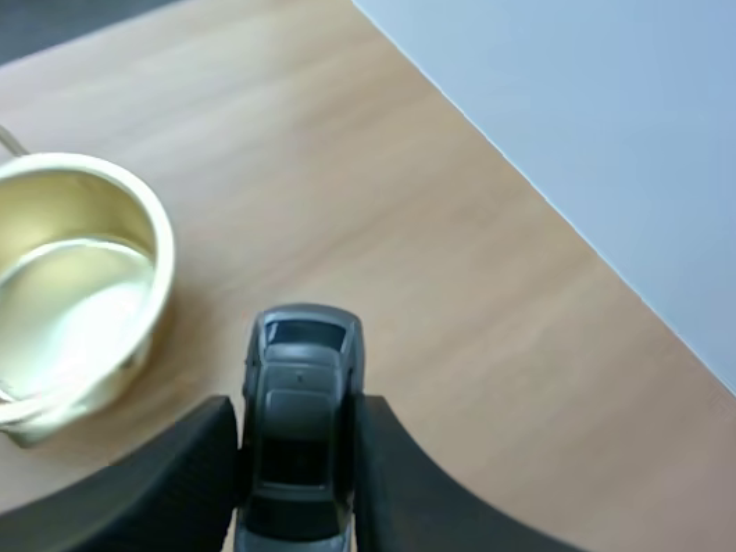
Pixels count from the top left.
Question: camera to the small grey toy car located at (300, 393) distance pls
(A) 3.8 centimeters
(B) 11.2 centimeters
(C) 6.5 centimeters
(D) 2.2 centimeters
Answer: (B) 11.2 centimeters

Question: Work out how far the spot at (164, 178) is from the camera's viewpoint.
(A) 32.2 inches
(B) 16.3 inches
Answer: (B) 16.3 inches

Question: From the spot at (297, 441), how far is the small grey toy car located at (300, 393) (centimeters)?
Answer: 1.0 centimeters.

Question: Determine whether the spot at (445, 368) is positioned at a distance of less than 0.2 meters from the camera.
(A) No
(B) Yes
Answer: (A) No

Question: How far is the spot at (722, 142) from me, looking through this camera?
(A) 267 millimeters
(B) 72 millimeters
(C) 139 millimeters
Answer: (A) 267 millimeters

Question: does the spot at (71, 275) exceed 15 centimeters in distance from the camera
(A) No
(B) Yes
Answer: (B) Yes

